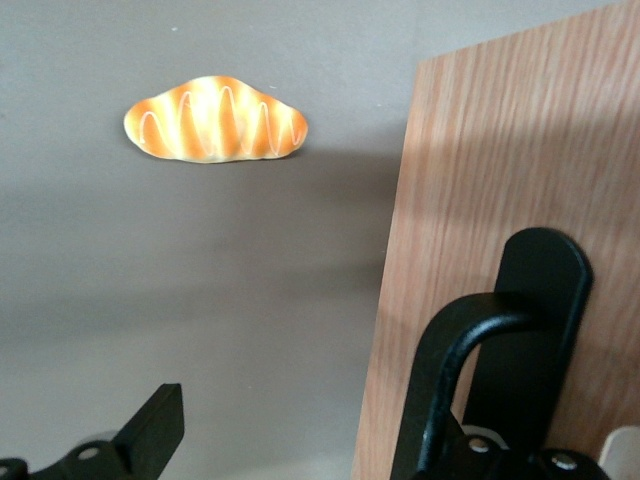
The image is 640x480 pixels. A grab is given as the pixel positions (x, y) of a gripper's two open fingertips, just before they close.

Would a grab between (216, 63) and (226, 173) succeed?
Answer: Yes

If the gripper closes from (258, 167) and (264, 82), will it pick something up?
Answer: Yes

